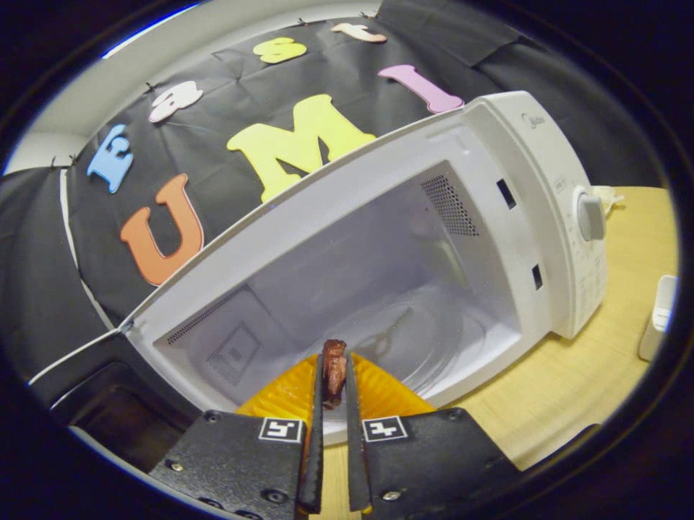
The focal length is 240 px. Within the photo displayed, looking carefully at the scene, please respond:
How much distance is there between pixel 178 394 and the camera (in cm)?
12.3

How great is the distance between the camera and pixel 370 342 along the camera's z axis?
0.31 meters

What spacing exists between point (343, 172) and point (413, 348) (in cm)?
22.9

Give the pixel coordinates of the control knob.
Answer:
(590, 217)

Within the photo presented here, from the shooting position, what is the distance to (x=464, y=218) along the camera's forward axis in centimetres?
15.5

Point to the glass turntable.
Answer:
(439,339)

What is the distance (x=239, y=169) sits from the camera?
535mm

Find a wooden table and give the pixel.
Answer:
(583, 375)

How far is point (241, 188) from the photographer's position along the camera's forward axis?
53.6 cm

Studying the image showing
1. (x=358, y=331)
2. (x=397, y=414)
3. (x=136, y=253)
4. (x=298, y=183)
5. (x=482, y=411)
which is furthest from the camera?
(x=136, y=253)

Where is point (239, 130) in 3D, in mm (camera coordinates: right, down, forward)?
(-300, -434, 519)

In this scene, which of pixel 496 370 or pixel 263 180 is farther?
pixel 263 180

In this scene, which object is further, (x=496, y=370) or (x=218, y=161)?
(x=218, y=161)

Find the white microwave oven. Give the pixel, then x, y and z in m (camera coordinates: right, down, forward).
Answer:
[366, 289], at (0.036, 0.062, 0.427)

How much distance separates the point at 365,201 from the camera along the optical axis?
12.0 cm

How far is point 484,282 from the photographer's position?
18.2cm

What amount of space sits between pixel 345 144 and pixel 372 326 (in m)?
0.50

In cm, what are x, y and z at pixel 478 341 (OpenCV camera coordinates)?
(13.6, 9.3, 19.5)

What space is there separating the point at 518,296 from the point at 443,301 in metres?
0.15

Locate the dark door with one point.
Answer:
(99,412)

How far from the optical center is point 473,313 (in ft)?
0.77

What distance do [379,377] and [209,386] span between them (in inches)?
6.39
